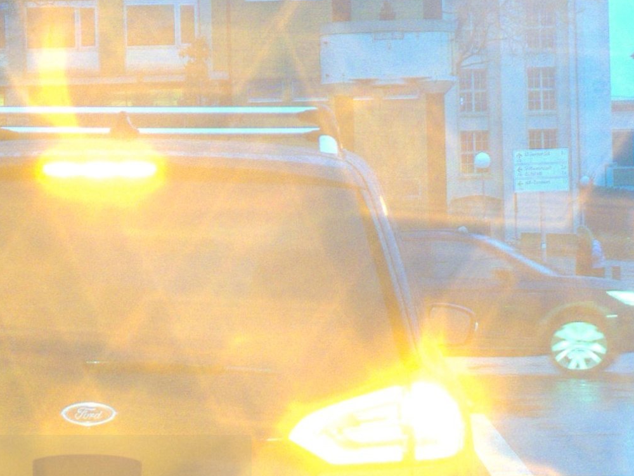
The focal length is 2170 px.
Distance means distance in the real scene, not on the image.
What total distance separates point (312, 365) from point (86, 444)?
0.52 meters

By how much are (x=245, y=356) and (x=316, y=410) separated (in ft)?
0.67

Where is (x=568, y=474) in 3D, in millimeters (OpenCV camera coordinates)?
(1458, 1361, 12558)

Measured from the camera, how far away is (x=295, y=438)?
186 inches

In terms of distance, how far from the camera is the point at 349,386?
15.8ft

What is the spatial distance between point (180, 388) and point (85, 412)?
21 centimetres

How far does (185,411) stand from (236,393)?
0.38ft

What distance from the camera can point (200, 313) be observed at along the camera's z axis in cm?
477

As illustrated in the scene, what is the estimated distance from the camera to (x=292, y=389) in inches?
185

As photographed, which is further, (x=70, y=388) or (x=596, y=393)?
(x=596, y=393)

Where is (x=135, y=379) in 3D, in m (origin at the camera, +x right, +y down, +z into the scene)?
(-0.40, 0.31, 4.77)

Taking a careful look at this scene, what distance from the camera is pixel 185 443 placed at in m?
4.75

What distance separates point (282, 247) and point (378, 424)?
442 millimetres

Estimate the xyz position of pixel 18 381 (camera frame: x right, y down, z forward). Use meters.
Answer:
(-0.65, 0.31, 4.74)

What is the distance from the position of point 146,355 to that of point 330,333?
0.41 m

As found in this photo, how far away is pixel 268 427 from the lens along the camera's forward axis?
476 centimetres

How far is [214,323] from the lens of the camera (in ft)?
15.6

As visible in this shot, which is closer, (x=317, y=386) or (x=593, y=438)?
(x=317, y=386)

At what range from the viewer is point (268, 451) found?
4775 millimetres

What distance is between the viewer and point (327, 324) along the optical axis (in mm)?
4730
